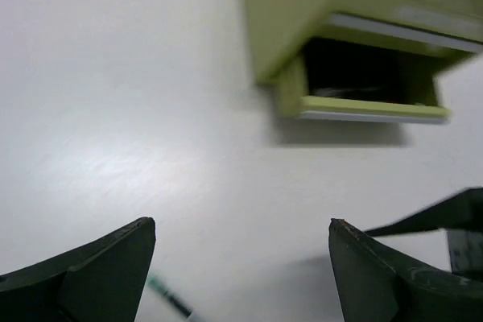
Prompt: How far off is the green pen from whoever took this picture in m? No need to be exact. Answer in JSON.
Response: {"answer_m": 0.31}

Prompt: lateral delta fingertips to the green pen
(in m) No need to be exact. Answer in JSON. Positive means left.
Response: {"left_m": 0.09}

